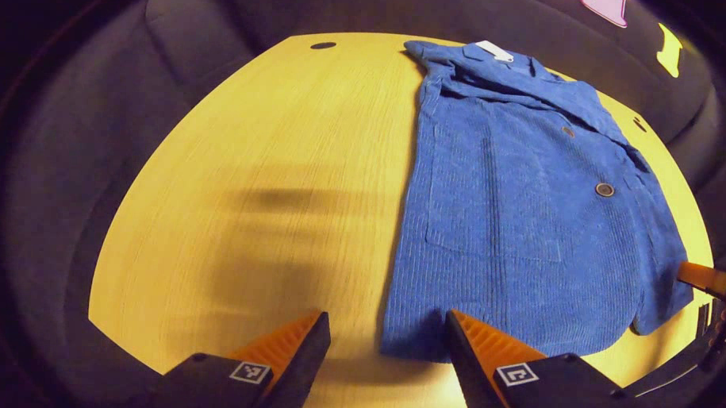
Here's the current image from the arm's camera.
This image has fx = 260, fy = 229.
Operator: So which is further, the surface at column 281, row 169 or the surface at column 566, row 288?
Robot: the surface at column 281, row 169
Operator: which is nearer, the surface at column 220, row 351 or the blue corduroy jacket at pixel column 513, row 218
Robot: the surface at column 220, row 351
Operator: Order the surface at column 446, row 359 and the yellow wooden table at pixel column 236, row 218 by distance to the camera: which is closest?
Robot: the surface at column 446, row 359
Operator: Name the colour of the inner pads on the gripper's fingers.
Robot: The pads are orange.
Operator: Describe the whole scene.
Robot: A blue ribbed garment with brown buttons lies on a pale yellow wood-grain tabletop, seen through a wide-angle lens. Two dark gripper fingers with orange pads and square black-and-white markers reach in from the bottom, and another orange-tipped object is at the right edge. Dark surroundings frame the table, with a pink shape and a yellow shape near the top right.
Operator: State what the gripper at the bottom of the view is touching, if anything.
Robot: The right finger appears to be at the lower edge of the garment, while the left finger isn't holding anything.
